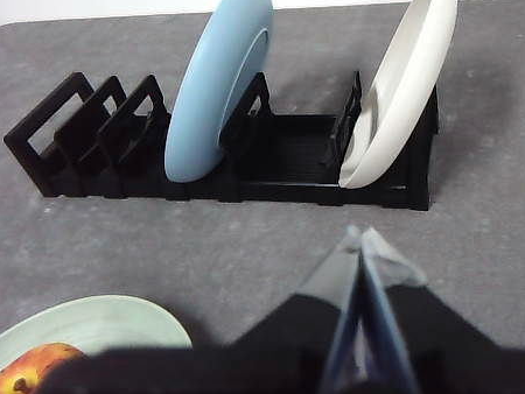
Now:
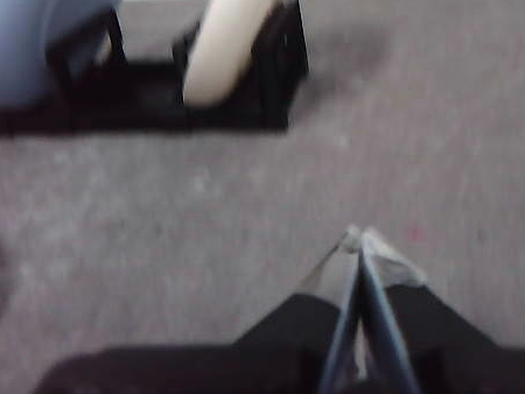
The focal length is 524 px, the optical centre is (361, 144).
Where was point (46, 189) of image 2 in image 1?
[230, 264]
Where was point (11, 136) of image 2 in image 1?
[186, 198]
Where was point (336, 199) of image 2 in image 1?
[487, 299]
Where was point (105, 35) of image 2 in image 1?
[256, 97]
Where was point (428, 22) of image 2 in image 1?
out of view
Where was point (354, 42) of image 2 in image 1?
[479, 85]
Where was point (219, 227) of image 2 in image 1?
hidden
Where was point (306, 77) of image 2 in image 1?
[437, 133]
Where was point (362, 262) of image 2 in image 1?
on the gripper
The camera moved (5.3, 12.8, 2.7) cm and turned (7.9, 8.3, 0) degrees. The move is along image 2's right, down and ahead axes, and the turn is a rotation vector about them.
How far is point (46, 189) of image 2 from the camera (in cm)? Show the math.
Match in image 1: (230, 264)
Lens distortion: small
Without the rotation = (230, 264) rotated by (-7.9, -8.3, 0) degrees = (138, 351)
Disparity in y = 351 - 189 = 162 px
Pixels from centre = 351 - 144 = 207 px
Depth = (focal length * move down - pixels from centre * move ahead) / disparity = (524 * 12.8 - 207 * 2.7) / 162 = (6707.2 - 558.9) / 162 = 6148.3 / 162 = 38.0 cm
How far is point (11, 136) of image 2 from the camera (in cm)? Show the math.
Match in image 1: (186, 198)
Lens distortion: small
Without the rotation = (186, 198) rotated by (-7.9, -8.3, 0) degrees = (91, 279)
Disparity in y = 279 - 136 = 143 px
Pixels from centre = 279 - 144 = 135 px
Depth = (focal length * move down - pixels from centre * move ahead) / disparity = (524 * 12.8 - 135 * 2.7) / 143 = (6707.2 - 364.5) / 143 = 6342.7 / 143 = 44.4 cm
